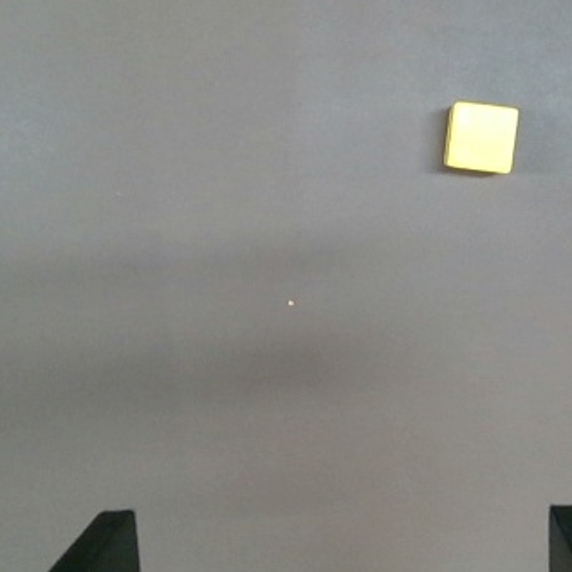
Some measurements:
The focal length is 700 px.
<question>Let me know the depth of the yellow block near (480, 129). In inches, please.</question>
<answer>I'd estimate 21.4 inches.</answer>
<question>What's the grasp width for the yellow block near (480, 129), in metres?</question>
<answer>Somewhere near 0.051 metres.</answer>
